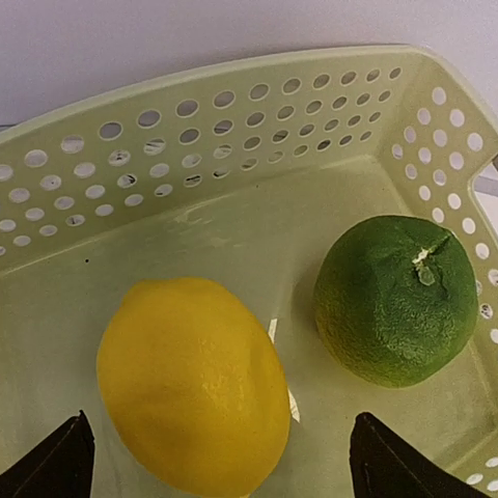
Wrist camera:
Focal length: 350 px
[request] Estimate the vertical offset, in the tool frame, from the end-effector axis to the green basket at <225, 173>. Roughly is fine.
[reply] up by 5 cm
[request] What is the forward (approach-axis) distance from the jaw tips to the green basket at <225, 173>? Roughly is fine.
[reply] 11 cm
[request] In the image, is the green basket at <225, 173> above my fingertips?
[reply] yes
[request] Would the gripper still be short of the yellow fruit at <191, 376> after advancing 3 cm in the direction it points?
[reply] no
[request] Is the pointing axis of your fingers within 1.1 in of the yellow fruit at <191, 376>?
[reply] yes
